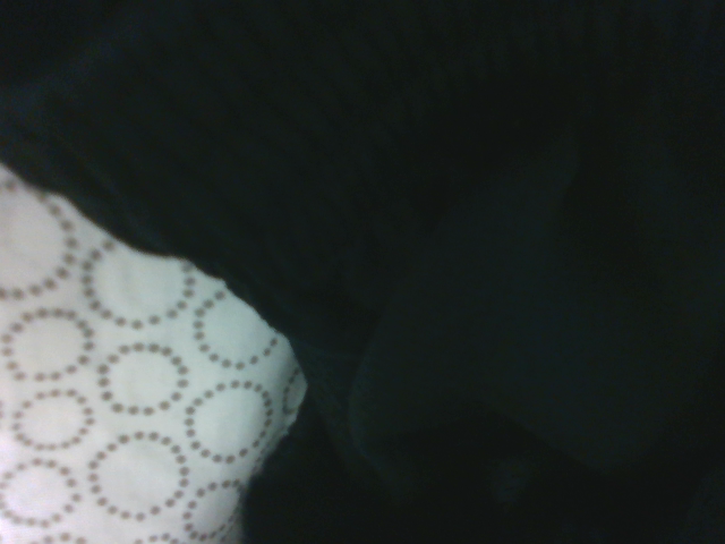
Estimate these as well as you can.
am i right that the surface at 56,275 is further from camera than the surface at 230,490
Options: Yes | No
No

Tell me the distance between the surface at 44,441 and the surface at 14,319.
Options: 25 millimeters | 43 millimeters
25 millimeters

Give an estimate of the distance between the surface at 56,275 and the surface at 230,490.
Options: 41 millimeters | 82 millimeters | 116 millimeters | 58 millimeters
58 millimeters

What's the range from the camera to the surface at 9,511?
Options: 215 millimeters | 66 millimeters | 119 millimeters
119 millimeters

